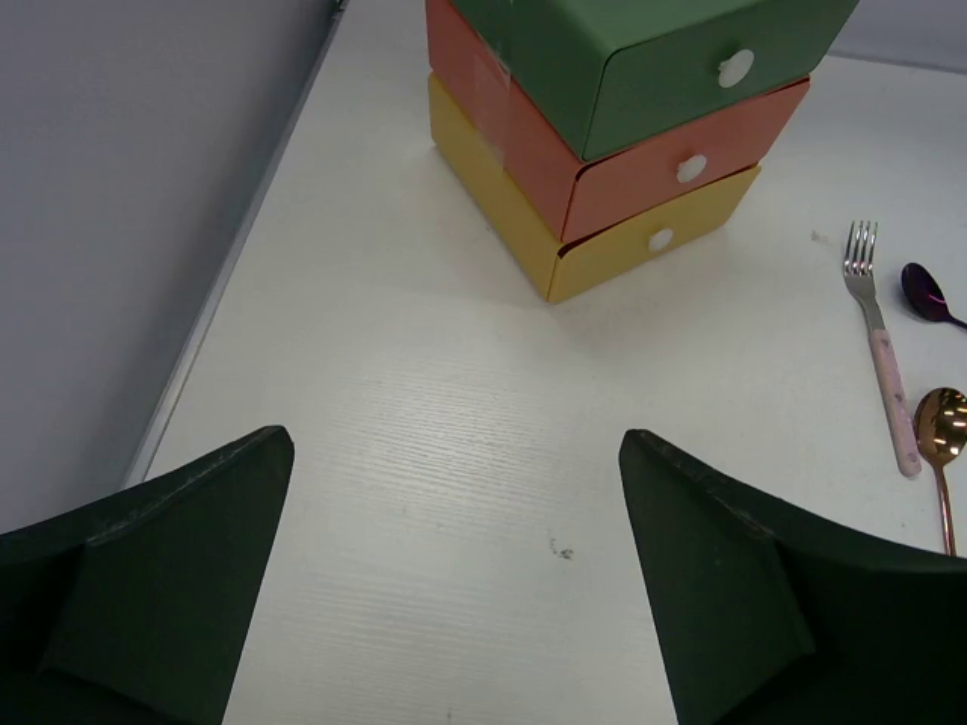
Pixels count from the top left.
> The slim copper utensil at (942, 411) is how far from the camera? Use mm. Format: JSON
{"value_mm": 409}
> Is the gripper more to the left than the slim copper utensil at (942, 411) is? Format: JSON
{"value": true}
